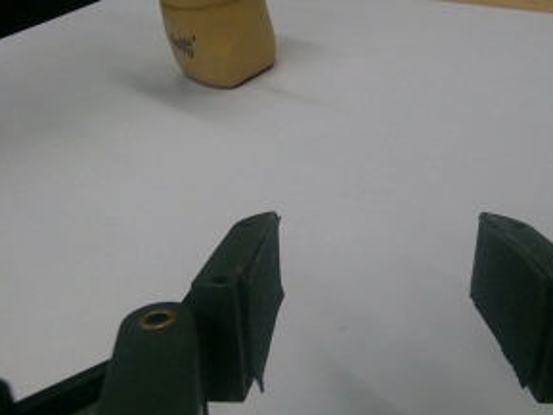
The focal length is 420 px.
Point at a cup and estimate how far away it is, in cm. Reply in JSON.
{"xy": [219, 44], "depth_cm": 28.6}
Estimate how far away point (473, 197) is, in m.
0.199
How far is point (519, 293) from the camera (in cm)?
8.3
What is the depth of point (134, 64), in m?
0.367
